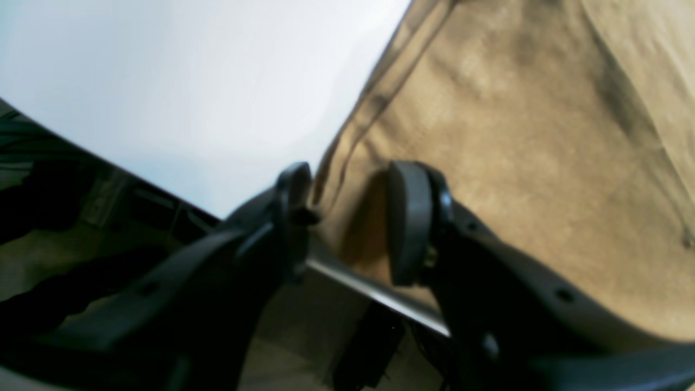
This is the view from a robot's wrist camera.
Looking at the surface at 306,372 and the surface at 375,34, the camera sits closer to the surface at 375,34.
Looking at the surface at 456,225 and the surface at 686,30, the camera sits closer to the surface at 456,225.
In camera coordinates, the table at pixel 206,81 has a depth of 111 mm.
The surface at 117,138 has a depth from the camera of 109 mm.
The t-shirt at pixel 516,152 lies at a distance from the surface at 456,225 of about 66 mm.
